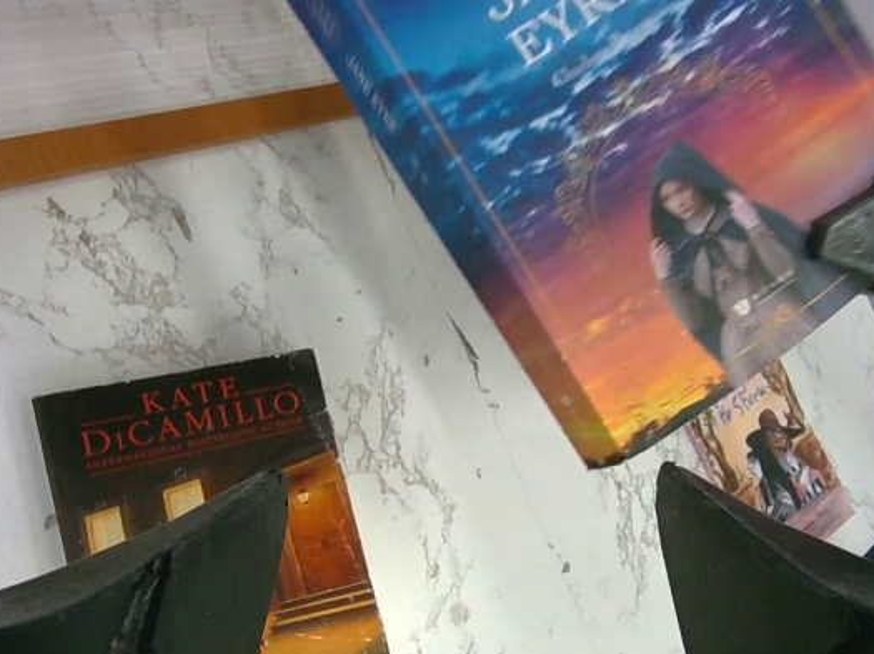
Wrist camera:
The estimated depth of the dog book at (140, 450) from the camera is 30.3 centimetres.
Taken left-right from the claw, the bare marble at (518, 564) is located 2.8 centimetres to the right.
The axial distance from the jaws to the bare marble at (518, 564) is 10.3 centimetres.
To bring the tool in line with the dog book at (140, 450), nudge it left.
